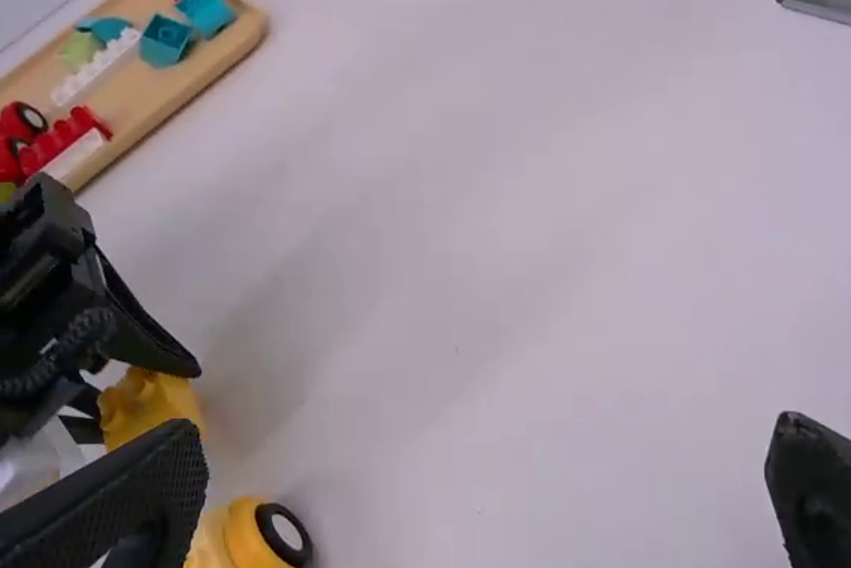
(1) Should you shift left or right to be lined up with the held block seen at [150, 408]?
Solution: In this image, the held block seen at [150, 408] sits on the gripper's left.
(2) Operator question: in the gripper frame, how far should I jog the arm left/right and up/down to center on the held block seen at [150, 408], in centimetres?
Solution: To center the held block seen at [150, 408] on the tool axis, the gripper moves 14.3cm left and 10.4cm down.
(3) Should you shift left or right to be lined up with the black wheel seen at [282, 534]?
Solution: In this image, the black wheel seen at [282, 534] sits on the gripper's left.
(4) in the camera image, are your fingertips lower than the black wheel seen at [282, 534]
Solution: No.
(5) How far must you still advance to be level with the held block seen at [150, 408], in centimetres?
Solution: The remaining forward travel before the fingers are even with the held block seen at [150, 408] is 12.1cm.
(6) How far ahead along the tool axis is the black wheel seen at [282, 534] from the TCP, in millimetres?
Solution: The remaining forward travel before the fingers are even with the black wheel seen at [282, 534] is 77mm.
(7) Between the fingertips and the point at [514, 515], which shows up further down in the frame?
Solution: The point at [514, 515] is further down in the frame.
